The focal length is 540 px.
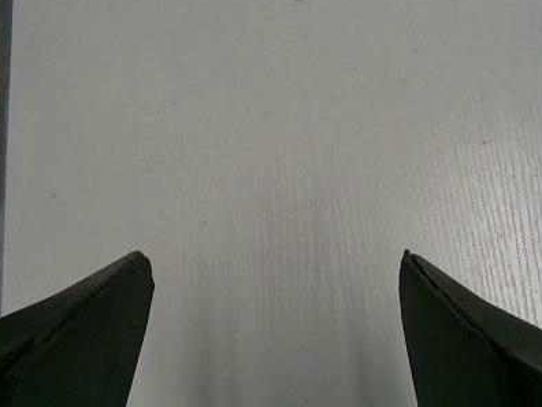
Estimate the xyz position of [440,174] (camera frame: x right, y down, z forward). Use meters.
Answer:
(0.089, -0.015, 0.278)

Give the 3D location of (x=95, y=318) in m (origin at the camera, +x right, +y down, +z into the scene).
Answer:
(-0.036, 0.023, 0.110)

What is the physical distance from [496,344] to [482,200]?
0.201 meters

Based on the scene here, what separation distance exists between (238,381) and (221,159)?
0.407 ft

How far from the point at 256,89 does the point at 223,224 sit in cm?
8.2

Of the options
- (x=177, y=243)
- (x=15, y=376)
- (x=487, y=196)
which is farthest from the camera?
(x=177, y=243)

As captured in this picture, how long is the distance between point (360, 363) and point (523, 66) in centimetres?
17.8

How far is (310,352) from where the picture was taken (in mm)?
277

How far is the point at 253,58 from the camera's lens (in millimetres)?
324

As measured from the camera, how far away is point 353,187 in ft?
0.950

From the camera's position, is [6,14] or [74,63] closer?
[74,63]

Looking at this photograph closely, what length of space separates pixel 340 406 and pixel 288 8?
0.228m

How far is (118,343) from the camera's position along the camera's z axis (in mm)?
125

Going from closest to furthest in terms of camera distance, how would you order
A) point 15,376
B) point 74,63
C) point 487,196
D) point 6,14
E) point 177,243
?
point 15,376 → point 487,196 → point 177,243 → point 74,63 → point 6,14

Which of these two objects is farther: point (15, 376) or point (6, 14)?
point (6, 14)

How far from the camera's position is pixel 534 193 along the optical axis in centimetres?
26.3

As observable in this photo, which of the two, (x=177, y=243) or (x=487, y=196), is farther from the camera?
(x=177, y=243)

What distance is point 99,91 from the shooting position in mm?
349

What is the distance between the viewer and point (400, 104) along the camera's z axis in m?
0.293

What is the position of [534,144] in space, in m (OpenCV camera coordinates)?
(0.135, -0.030, 0.268)

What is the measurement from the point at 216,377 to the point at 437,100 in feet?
0.625

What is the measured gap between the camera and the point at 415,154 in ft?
0.933

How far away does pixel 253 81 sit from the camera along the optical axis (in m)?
0.320
